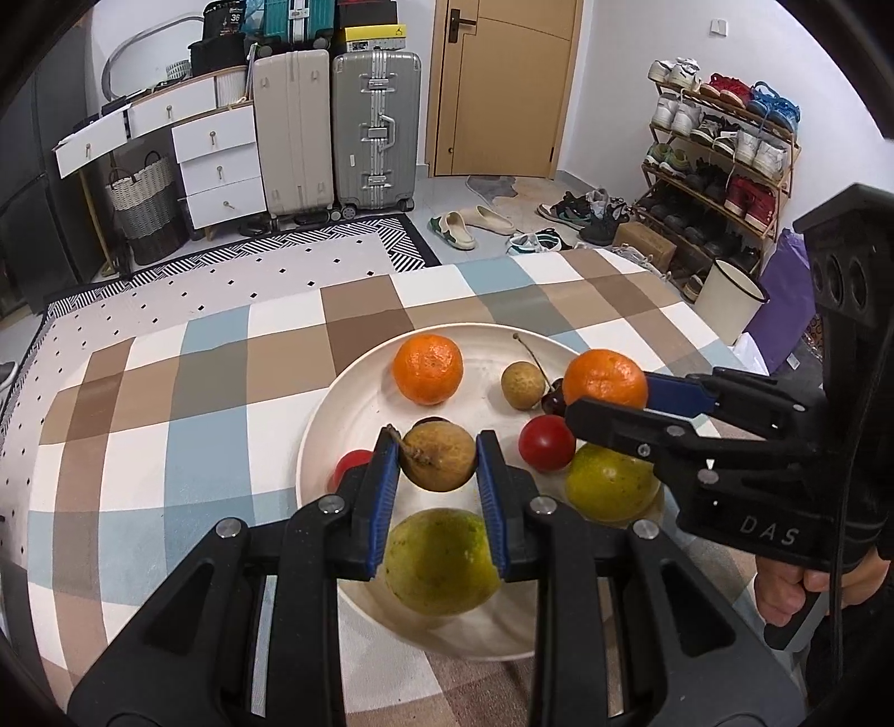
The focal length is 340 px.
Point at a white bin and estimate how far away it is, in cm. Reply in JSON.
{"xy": [730, 300], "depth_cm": 80.4}
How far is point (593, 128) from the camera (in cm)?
165.3
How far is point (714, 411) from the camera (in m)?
0.124
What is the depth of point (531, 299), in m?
0.301
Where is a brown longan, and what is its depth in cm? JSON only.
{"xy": [442, 456], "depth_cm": 10.8}
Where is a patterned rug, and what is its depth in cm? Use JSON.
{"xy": [252, 263], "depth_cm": 110.3}
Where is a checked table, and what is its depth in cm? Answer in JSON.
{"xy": [168, 392], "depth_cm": 19.8}
